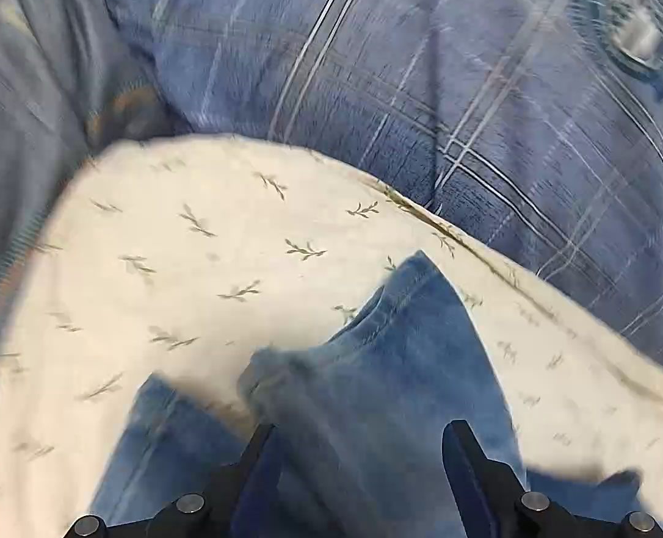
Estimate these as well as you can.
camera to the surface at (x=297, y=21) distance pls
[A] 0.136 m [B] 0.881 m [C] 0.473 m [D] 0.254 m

[D] 0.254 m

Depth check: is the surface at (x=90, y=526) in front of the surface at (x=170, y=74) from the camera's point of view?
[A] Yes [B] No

[A] Yes

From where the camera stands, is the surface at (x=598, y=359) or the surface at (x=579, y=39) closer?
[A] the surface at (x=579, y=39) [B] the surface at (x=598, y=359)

[A] the surface at (x=579, y=39)

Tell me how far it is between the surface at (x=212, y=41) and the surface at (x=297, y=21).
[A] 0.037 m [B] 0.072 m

[B] 0.072 m

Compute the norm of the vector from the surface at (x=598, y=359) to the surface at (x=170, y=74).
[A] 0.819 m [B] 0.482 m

[B] 0.482 m

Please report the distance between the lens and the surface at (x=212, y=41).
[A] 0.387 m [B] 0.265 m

[B] 0.265 m

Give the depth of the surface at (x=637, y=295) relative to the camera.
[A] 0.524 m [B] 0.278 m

[B] 0.278 m

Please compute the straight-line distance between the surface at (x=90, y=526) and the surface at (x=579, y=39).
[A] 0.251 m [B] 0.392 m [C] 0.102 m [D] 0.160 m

[B] 0.392 m

